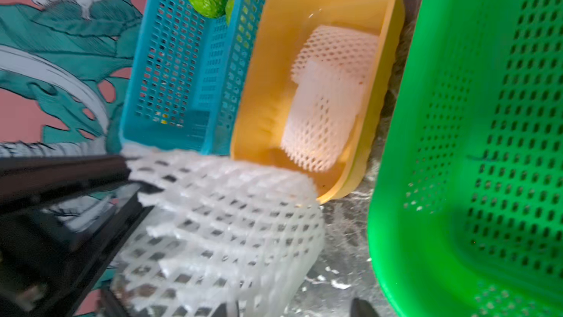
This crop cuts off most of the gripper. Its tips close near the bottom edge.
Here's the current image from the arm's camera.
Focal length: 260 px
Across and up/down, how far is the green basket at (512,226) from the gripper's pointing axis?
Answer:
Right: 16.9 cm and down: 3.5 cm.
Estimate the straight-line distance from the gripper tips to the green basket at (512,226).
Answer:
Roughly 19.7 cm.
